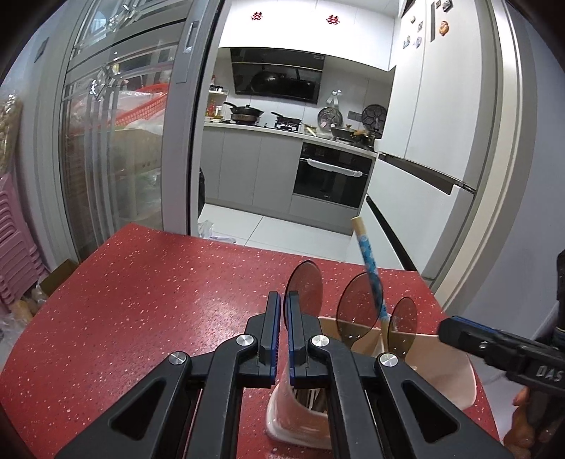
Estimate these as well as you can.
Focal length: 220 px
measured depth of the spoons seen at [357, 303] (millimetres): 178
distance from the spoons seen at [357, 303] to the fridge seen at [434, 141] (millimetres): 655
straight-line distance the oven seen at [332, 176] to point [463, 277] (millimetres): 1518
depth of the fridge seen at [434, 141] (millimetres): 521
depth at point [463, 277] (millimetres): 370
